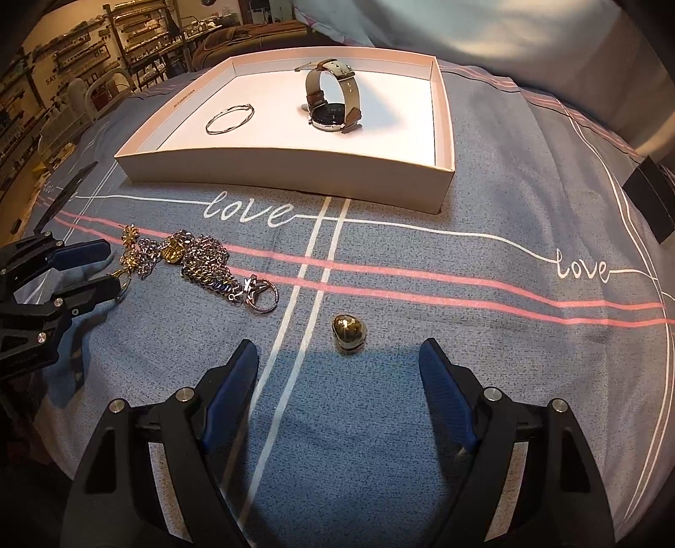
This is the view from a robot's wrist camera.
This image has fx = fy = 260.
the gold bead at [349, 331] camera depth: 0.11 m.
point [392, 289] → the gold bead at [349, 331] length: 0.03 m.
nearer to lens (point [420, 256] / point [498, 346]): Point [498, 346].
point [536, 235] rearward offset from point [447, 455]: 0.05 m.
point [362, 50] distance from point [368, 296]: 0.31 m.
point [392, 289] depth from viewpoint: 0.13 m.
